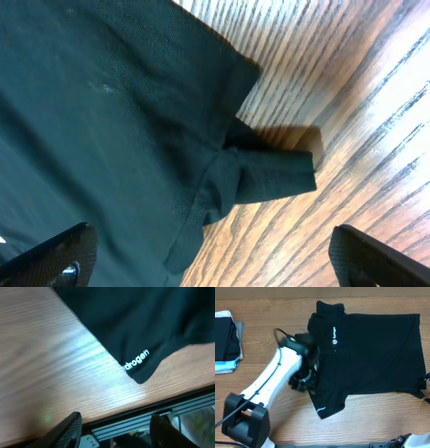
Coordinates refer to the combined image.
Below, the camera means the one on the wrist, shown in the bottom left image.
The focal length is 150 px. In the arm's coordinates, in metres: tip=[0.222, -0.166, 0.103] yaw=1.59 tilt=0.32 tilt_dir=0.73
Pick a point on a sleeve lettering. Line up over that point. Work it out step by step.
Sleeve lettering: pixel (135, 361)
Going straight down, the gripper lands at: (96, 337)
Error right in the image ≈ 0.050 m
Error up in the image ≈ -0.038 m
Image right, in the arm's axes = (cos(yaw), sin(yaw)) = (cos(1.59), sin(1.59)) = (-0.019, 1.000)
Image up, in the arm's axes = (-sin(yaw), cos(yaw)) = (-1.000, -0.019)
Move = error right * image right + error up * image up = 0.050 * (-0.019, 1.000) + (-0.038) * (-1.000, -0.019) = (0.037, 0.051) m
New position = tip + move = (0.222, -0.166) + (0.037, 0.051) = (0.259, -0.115) m
Distance to move = sqrt(0.037^2 + 0.051^2) = 0.063 m
Lined up before moving (within 0.02 m)? 0.063 >= 0.02, so no
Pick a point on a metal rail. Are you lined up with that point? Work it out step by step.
Metal rail: pixel (188, 407)
Going straight down, the gripper lands at: (96, 337)
Error right in the image ≈ 0.184 m
Error up in the image ≈ -0.183 m
Image right, in the arm's axes = (cos(yaw), sin(yaw)) = (cos(1.59), sin(1.59)) = (-0.019, 1.000)
Image up, in the arm's axes = (-sin(yaw), cos(yaw)) = (-1.000, -0.019)
Move = error right * image right + error up * image up = 0.184 * (-0.019, 1.000) + (-0.183) * (-1.000, -0.019) = (0.180, 0.187) m
New position = tip + move = (0.222, -0.166) + (0.180, 0.187) = (0.402, 0.021) m
Distance to move = sqrt(0.180^2 + 0.187^2) = 0.260 m
Lined up (within 0.02 m)? 0.260 >= 0.02, so no
